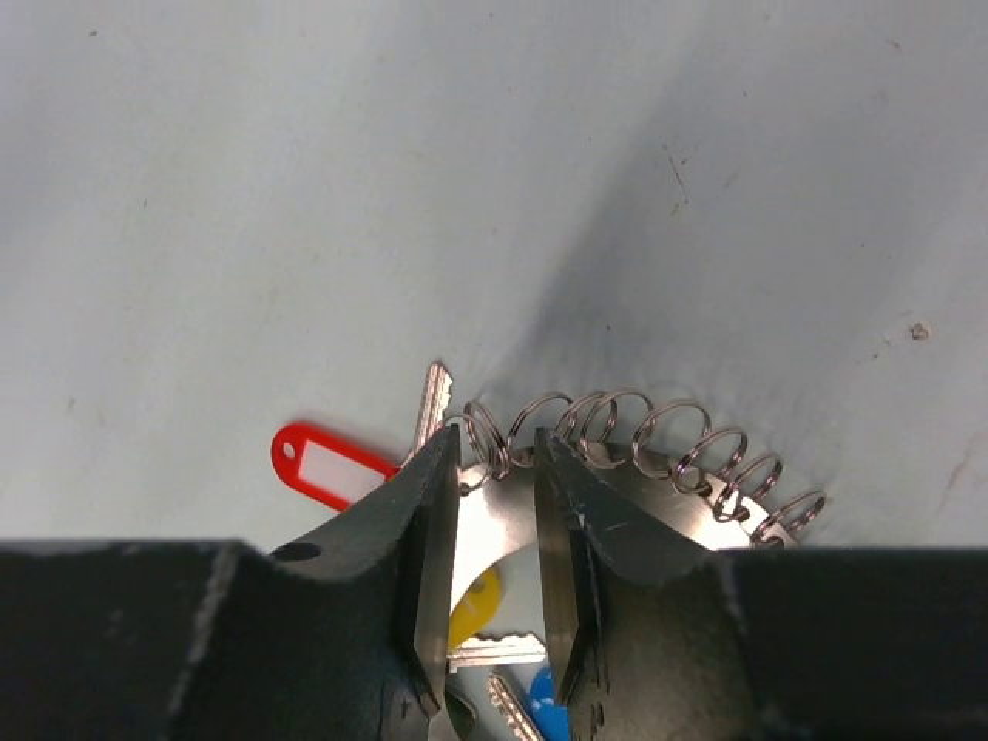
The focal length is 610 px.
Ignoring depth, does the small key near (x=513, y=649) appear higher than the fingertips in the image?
No.
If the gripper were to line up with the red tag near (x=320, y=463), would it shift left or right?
left
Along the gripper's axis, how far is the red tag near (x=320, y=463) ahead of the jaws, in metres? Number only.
0.017
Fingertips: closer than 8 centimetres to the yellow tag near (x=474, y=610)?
Yes.
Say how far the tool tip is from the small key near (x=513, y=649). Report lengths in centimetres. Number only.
7.3
